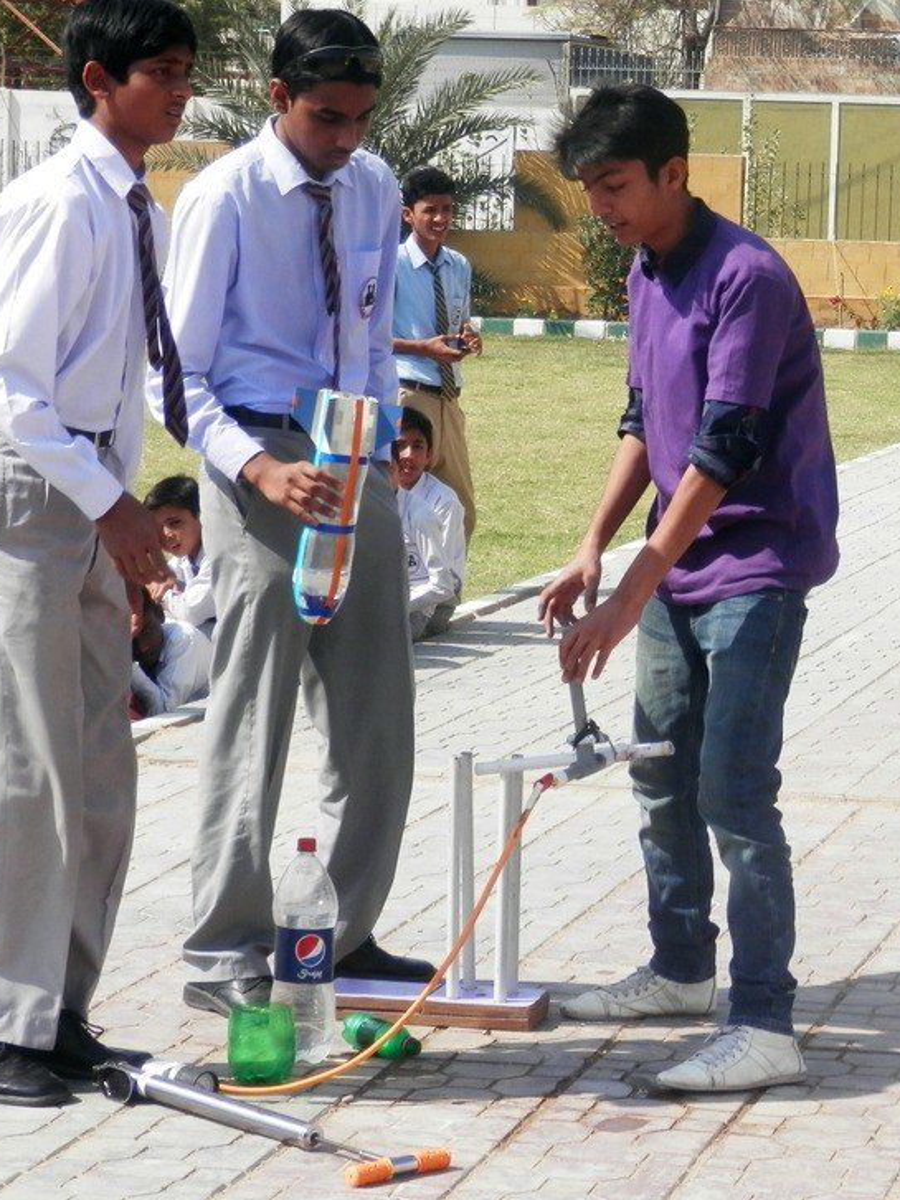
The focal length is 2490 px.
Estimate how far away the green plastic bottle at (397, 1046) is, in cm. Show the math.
Opposite edges: (342, 1025), (421, 1050)
Physical size ≈ 17.8 cm
Size in the image = sqrt((421 - 342)^2 + (1050 - 1025)^2) = 83 px
Distance from the camera = focal length * physical size / size in the image = 2490 * 17.8 / 83 = 534.0 cm
